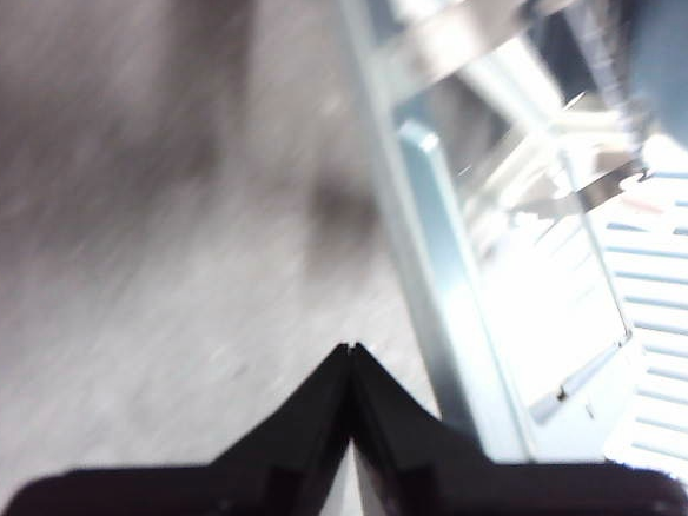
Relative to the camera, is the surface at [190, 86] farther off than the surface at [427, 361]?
yes
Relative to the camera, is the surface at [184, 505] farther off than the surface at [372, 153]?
no
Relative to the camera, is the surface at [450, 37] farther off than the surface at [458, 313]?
yes
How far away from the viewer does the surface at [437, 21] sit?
0.18 m.
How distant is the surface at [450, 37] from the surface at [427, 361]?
That's roughly 0.11 m.
